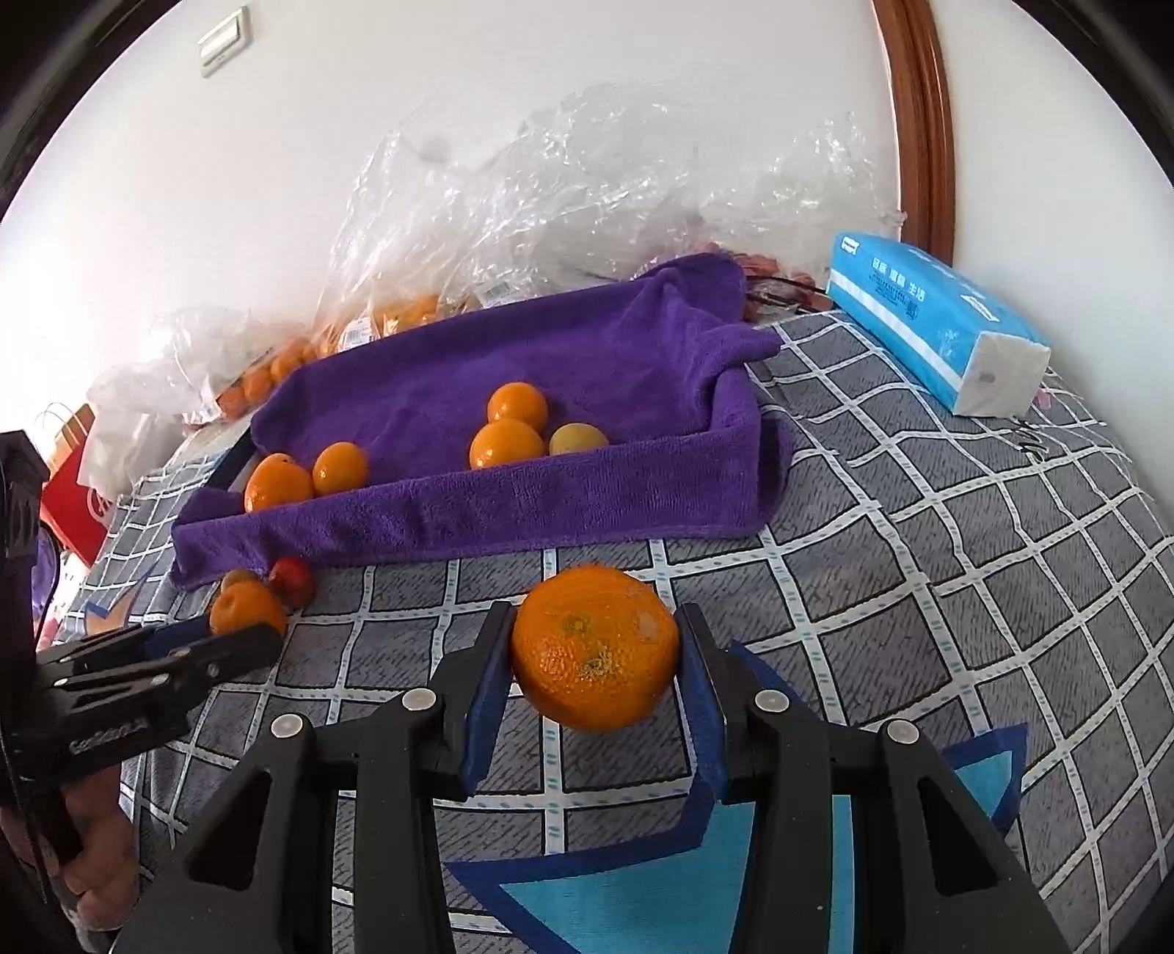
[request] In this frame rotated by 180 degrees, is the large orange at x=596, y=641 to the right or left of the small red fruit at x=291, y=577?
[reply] Left.
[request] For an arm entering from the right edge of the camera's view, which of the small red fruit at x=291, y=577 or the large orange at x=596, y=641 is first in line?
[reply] The large orange.
